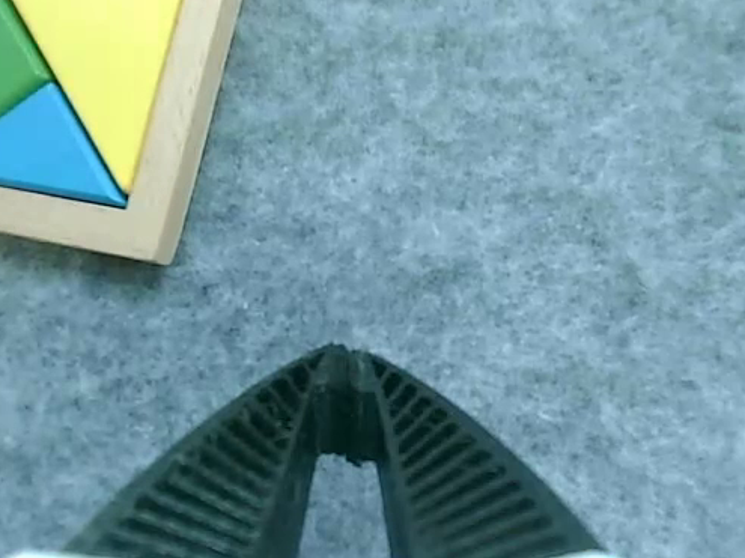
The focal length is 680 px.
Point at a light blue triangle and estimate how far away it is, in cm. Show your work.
Location: (35, 149)
Edges: (29, 190), (48, 84)
Size in the image = sqrt((48 - 29)^2 + (190 - 84)^2) = 108 px
Actual size ≈ 2.4 cm
Distance = focal length * actual size / size in the image = 680 * 2.4 / 108 = 15.1 cm
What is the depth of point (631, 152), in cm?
14.0
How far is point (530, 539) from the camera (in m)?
0.081
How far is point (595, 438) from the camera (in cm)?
13.2
